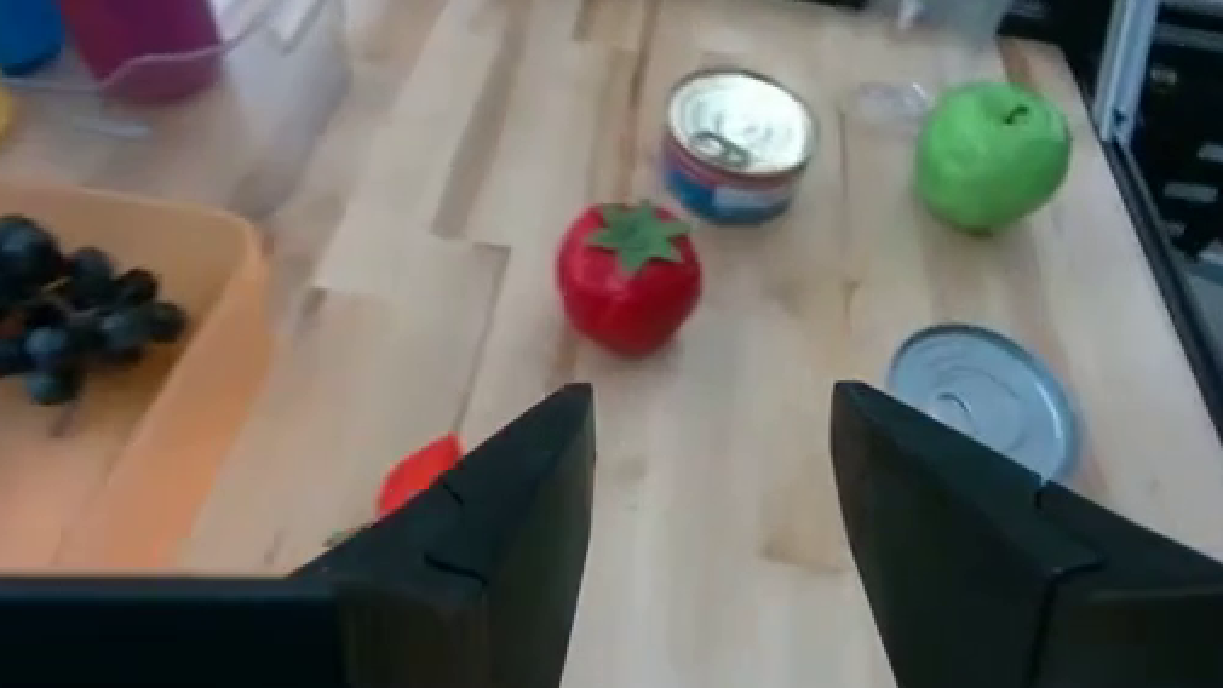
For someone standing across from the camera and looking straight back at it, is the red plastic tomato at (630, 279) to the left or right of the green apple?
Right.
Which sits closer to the frame's left border: the green apple or the red plastic tomato at (630, 279)?
The red plastic tomato.
Tapping the orange tray at (161, 400) on its left edge sends it which way, toward the centre or away from the centre of the image?
Toward the centre.
In OpenGL-style texture coordinates with v = 0 at the bottom of the image, which has the smaller v, the green apple or the red plastic tomato at (630, 279)?
The red plastic tomato.
